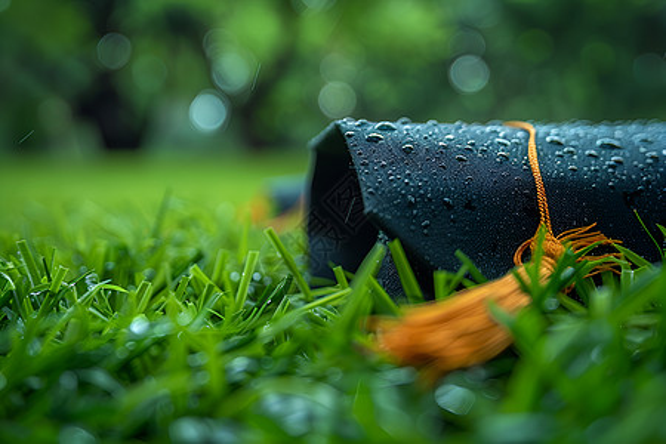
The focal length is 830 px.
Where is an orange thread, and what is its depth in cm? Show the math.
Pixel: (468, 308)
Endpoints: (406, 364), (592, 225)
Apparent size = √((592 − 406)² + (364 − 225)²) = 232 px
Real size ≈ 9.0 cm
Depth = focal length × real size ÷ apparent size = 830 × 9.0 ÷ 232 = 32.2 cm
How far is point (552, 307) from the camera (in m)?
0.329
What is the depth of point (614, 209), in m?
0.343
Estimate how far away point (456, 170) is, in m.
0.341
